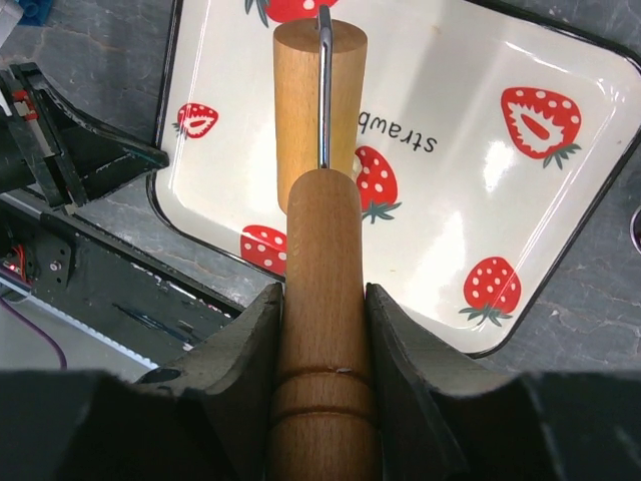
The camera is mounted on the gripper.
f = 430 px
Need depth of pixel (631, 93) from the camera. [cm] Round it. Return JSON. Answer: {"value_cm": 28}
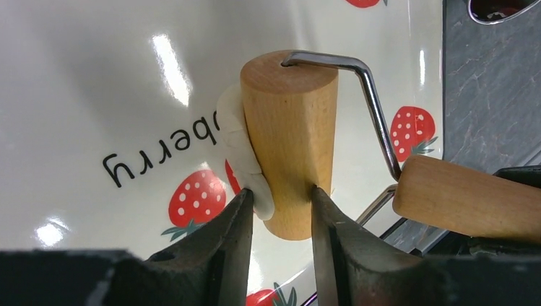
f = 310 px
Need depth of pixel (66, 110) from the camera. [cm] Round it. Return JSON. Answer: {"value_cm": 13}
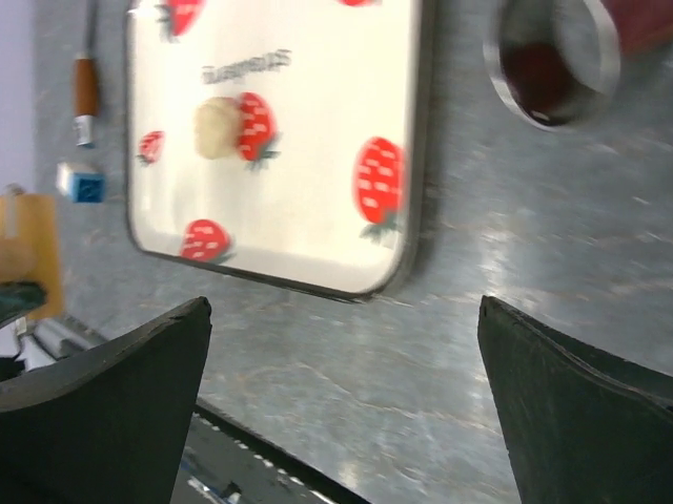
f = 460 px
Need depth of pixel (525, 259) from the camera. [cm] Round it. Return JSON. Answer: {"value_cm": 22}
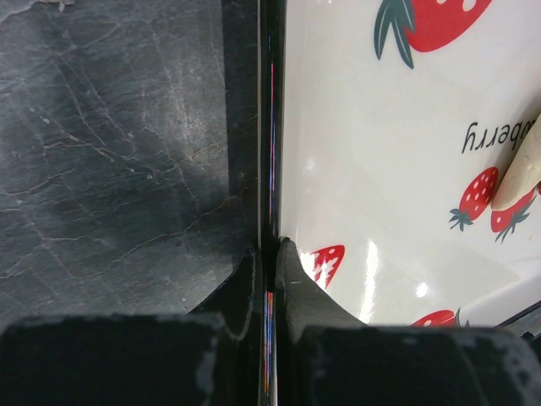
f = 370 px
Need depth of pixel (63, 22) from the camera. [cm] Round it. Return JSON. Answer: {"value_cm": 9}
